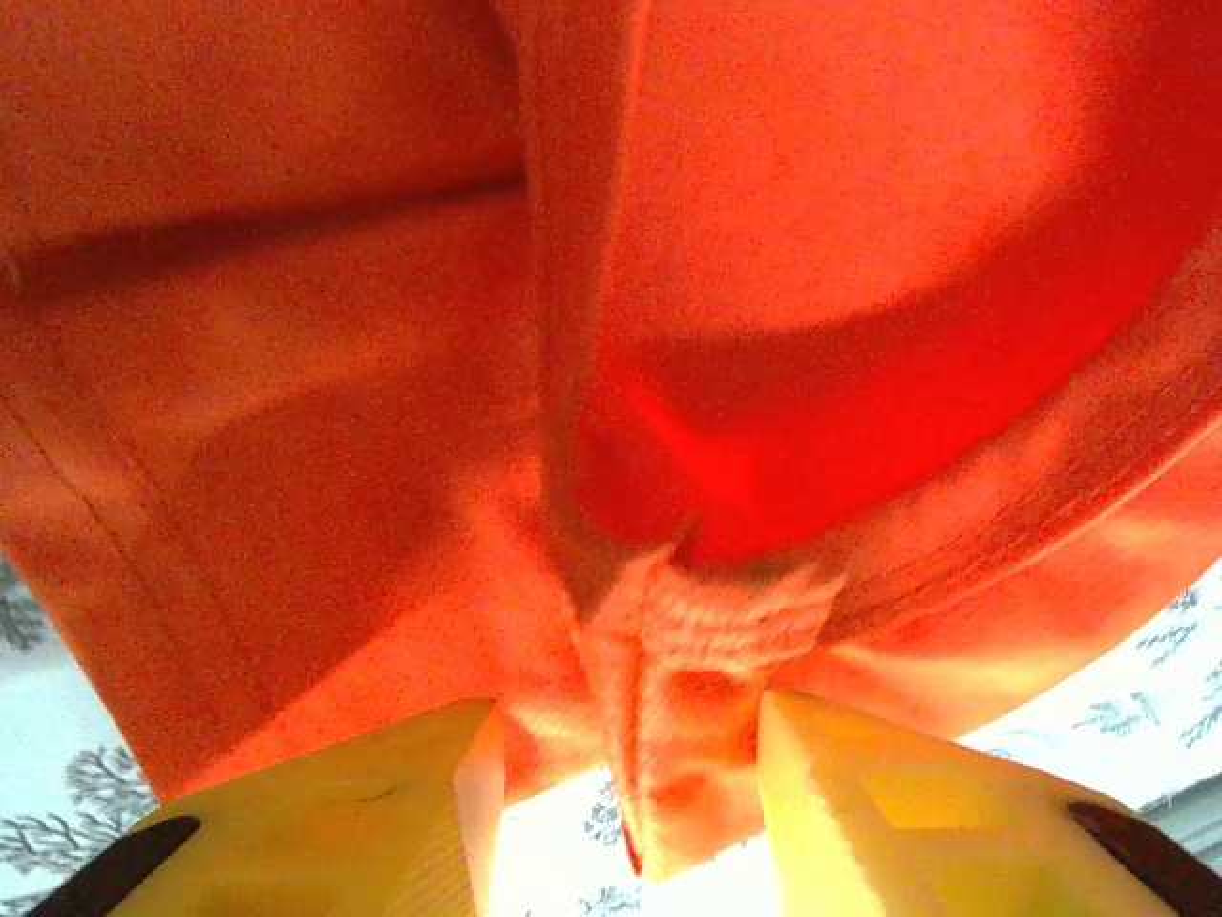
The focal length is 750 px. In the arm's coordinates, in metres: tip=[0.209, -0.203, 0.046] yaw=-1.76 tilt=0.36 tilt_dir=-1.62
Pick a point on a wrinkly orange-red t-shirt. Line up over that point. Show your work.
Wrinkly orange-red t-shirt: pixel (608, 367)
Where the gripper would land: (567, 610)
Error right in the picture ≈ 0.005 m
Error up in the picture ≈ 0.042 m
Picture right, in the arm's axes = (cos(yaw), sin(yaw)) = (cos(-1.76), sin(-1.76)) = (-0.188, -0.982)
Picture up, in the arm's axes = (-sin(yaw), cos(yaw)) = (0.982, -0.188)
Move = error right × picture right + error up × picture up = 0.005 × (-0.188, -0.982) + 0.042 × (0.982, -0.188) = (0.040, -0.013) m
Target = tip + move = (0.209, -0.203) + (0.040, -0.013) = (0.249, -0.216) m
Distance to move = √(0.040² + (-0.013)²) = 0.042 m
Already lined up (within 0.02 m)? 0.042 ≥ 0.02, so no
